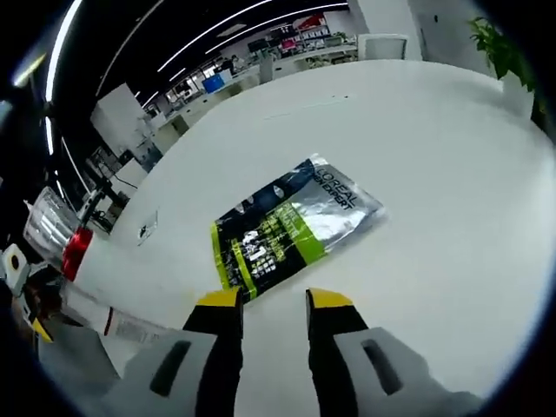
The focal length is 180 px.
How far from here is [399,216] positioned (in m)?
0.127

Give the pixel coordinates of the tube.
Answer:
(45, 221)

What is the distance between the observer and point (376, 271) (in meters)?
0.110

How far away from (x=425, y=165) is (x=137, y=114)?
465.1 cm

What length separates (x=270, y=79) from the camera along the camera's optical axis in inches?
59.57

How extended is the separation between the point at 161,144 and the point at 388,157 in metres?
3.779

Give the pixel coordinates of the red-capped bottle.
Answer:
(76, 249)

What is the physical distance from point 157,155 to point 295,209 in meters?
4.007

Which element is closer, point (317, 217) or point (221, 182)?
point (317, 217)

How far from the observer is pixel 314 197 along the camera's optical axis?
0.566 ft

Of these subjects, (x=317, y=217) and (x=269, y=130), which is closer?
(x=317, y=217)

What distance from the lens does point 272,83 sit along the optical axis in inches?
27.66

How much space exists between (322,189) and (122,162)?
463.6 cm

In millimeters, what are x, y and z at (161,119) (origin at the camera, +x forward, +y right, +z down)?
(2718, -2237, -1710)

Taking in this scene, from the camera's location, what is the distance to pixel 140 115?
2.834 metres

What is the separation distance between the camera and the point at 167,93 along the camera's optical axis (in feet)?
12.418

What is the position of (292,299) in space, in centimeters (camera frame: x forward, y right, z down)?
(12.3, 1.1, 6.8)

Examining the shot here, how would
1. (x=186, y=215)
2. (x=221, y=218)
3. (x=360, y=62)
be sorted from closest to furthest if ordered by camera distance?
(x=221, y=218)
(x=186, y=215)
(x=360, y=62)

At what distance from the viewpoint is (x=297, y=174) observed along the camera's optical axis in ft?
0.677
